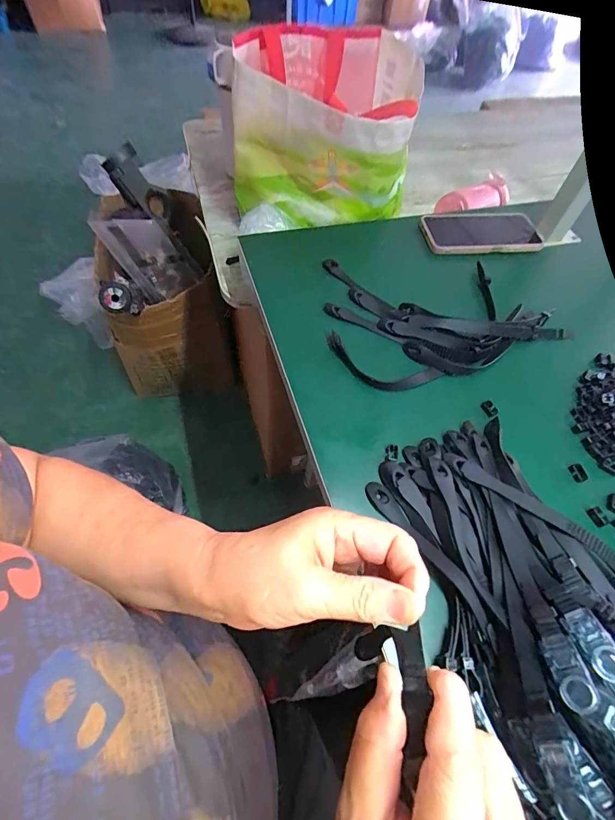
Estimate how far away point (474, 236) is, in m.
0.58
